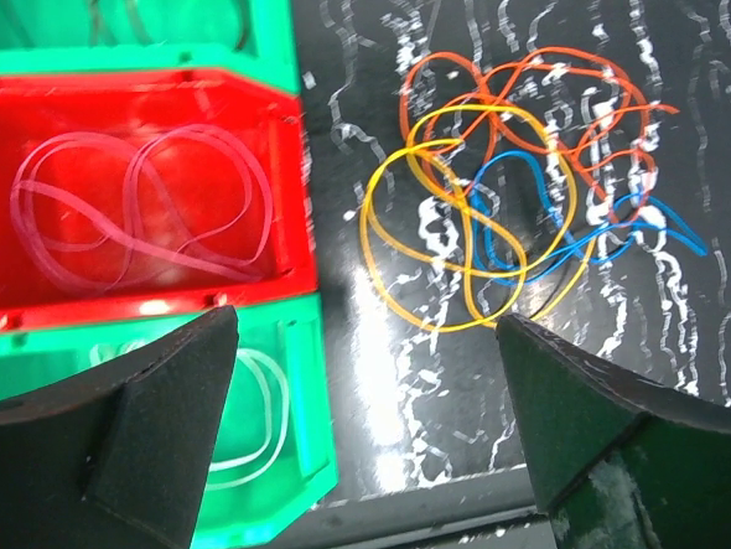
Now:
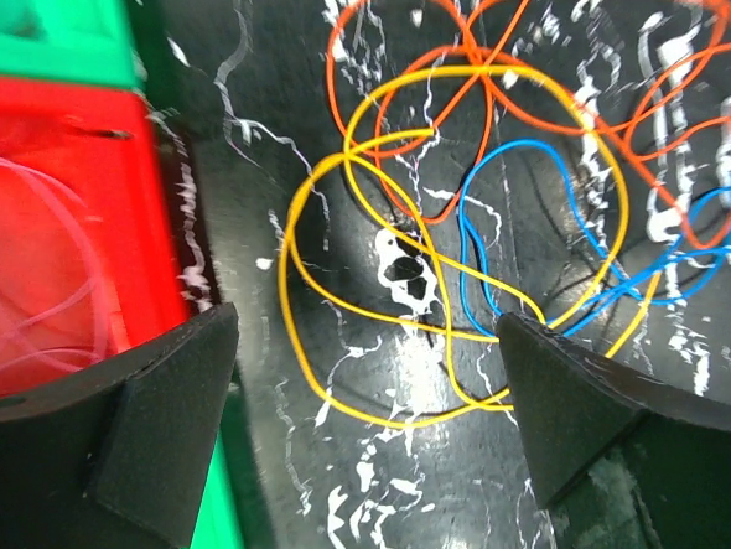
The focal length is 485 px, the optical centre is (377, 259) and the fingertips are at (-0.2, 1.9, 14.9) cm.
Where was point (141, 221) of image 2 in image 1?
[296, 173]
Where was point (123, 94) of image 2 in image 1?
[294, 99]
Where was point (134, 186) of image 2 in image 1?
[294, 152]
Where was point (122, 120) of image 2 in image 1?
[292, 114]
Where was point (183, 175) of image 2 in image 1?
[308, 154]
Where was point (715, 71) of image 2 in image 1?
[626, 123]
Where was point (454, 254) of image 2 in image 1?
[469, 220]
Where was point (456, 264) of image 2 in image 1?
[471, 226]
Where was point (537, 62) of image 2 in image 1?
[522, 107]
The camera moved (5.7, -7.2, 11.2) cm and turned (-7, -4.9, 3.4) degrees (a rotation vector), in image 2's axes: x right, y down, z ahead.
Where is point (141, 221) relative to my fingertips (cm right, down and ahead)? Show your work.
Same point in image 1: (296, 173)
Lens distortion: small
Corrected for the turn = (296, 173) rotated by (7, 4.9, -3.4) degrees = (330, 115)
Disparity in x = 330 - 141 = 189 px
Pixels from centre = 330 - 377 = -47 px
Depth = (focal length × move right - pixels from centre × move ahead) / disparity = (485 × 5.7 - (-47) × 11.2) / 189 = (2764.5 - (-526.4)) / 189 = 3290.9 / 189 = 17.4 cm
Right of the camera = (x - centre x) × depth / focal length = (141 - 377) × 17.4 / 485 = -8.5 cm
Down from the camera = (y - centre y) × depth / focal length = (221 - 259) × 17.4 / 485 = -1.4 cm
From the fingertips = (right, down, depth) - fingertips = (-8.5, -1.4, 17.4) - (-0.2, 1.9, 14.9) = (-8.3, -3.3, 2.5) cm
If I closed now, would that point be between the fingertips? no
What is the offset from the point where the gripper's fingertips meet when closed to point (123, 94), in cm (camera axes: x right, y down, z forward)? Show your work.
Same point in image 1: (294, 99)
Lens distortion: small
Corrected for the turn = (294, 99) rotated by (7, 4.9, -3.4) degrees = (322, 37)
Disparity in x = 322 - 123 = 199 px
Pixels from centre = 322 - 377 = -55 px
Depth = (focal length × move right - pixels from centre × move ahead) / disparity = (485 × 5.7 - (-55) × 11.2) / 199 = (2764.5 - (-616)) / 199 = 3380.5 / 199 = 17.0 cm
Right of the camera ≈ -9.0 cm
Down from the camera ≈ -5.9 cm
From the fingertips = (right, down, depth) - fingertips = (-9.0, -5.9, 17.0) - (-0.2, 1.9, 14.9) = (-8.8, -7.8, 2.1) cm
If I closed now, would that point be between the fingertips? no
